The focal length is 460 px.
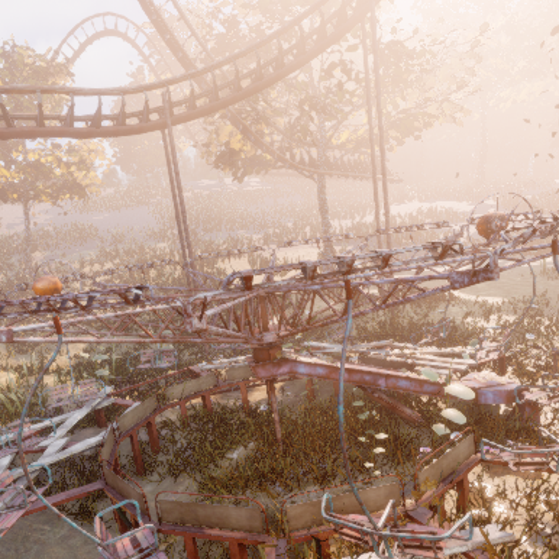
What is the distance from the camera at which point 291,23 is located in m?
17.2

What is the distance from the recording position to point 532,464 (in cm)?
520

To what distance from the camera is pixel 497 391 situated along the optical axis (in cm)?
922

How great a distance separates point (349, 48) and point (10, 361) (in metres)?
21.9

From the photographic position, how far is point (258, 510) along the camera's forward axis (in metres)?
5.32

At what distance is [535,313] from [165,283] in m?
21.4

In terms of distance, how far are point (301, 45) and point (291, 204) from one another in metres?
46.3

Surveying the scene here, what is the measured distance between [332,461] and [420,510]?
2.70 meters

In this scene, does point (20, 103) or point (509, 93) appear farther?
point (509, 93)

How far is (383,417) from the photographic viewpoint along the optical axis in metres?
9.29

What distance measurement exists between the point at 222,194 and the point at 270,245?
117 ft

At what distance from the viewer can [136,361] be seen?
1941 centimetres

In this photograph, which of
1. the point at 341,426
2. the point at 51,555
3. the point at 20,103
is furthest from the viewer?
the point at 20,103

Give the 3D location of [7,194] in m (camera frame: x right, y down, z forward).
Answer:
(-18.22, -5.48, 30.96)

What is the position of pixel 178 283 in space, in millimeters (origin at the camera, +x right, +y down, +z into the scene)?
(-6838, 407, 30980)

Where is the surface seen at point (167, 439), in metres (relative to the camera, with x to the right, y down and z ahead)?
(-2.65, 3.78, 10.29)

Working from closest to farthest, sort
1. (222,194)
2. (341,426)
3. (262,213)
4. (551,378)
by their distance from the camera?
(341,426)
(551,378)
(262,213)
(222,194)

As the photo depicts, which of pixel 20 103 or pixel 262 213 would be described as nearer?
pixel 20 103

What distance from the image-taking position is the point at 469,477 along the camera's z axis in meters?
7.47

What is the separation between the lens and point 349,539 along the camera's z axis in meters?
4.30

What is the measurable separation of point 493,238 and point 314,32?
14430mm

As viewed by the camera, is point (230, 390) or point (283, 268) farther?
point (230, 390)

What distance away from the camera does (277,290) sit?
25.6 feet
